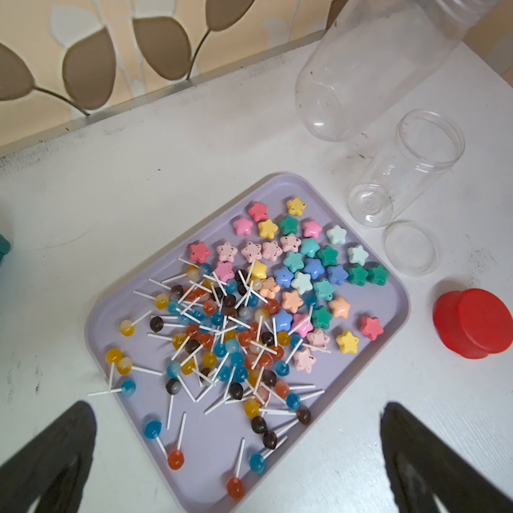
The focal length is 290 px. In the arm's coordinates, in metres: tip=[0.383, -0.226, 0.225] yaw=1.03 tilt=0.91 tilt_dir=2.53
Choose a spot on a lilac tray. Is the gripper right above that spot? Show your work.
Lilac tray: pixel (215, 431)
Spot straight below the gripper: (220, 404)
Offset right in the picture ≈ -0.004 m
Offset up in the picture ≈ -0.022 m
Picture right, in the arm's axes = (cos(yaw), sin(yaw)) = (cos(1.03), sin(1.03)) = (0.515, 0.857)
Picture up, in the arm's axes = (-sin(yaw), cos(yaw)) = (-0.857, 0.515)
Move = offset right × picture right + offset up × picture up = -0.004 × (0.515, 0.857) + (-0.022) × (-0.857, 0.515) = (0.017, -0.015) m
Goal = tip + move = (0.383, -0.226) + (0.017, -0.015) = (0.400, -0.241) m
Distance to move = √(0.017² + (-0.015)²) = 0.023 m
Lined up (within 0.02 m)? 0.023 ≥ 0.02, so no
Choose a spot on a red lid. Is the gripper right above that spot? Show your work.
Red lid: pixel (483, 316)
Spot straight below the gripper: (220, 404)
Offset right in the picture ≈ 0.276 m
Offset up in the picture ≈ 0.080 m
Picture right, in the arm's axes = (cos(yaw), sin(yaw)) = (cos(1.03), sin(1.03)) = (0.515, 0.857)
Picture up, in the arm's axes = (-sin(yaw), cos(yaw)) = (-0.857, 0.515)
Move = offset right × picture right + offset up × picture up = 0.276 × (0.515, 0.857) + 0.080 × (-0.857, 0.515) = (0.074, 0.278) m
Goal = tip + move = (0.383, -0.226) + (0.074, 0.278) = (0.457, 0.052) m
Distance to move = √(0.074² + 0.278²) = 0.288 m
Lined up (within 0.02 m)? 0.288 ≥ 0.02, so no
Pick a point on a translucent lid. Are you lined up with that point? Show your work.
Translucent lid: pixel (412, 246)
Spot straight below the gripper: (220, 404)
Offset right in the picture ≈ 0.236 m
Offset up in the picture ≈ 0.167 m
Picture right, in the arm's axes = (cos(yaw), sin(yaw)) = (cos(1.03), sin(1.03)) = (0.515, 0.857)
Picture up, in the arm's axes = (-sin(yaw), cos(yaw)) = (-0.857, 0.515)
Move = offset right × picture right + offset up × picture up = 0.236 × (0.515, 0.857) + 0.167 × (-0.857, 0.515) = (-0.022, 0.288) m
Goal = tip + move = (0.383, -0.226) + (-0.022, 0.288) = (0.361, 0.062) m
Distance to move = √((-0.022)² + 0.288²) = 0.289 m
Lined up (within 0.02 m)? 0.289 ≥ 0.02, so no
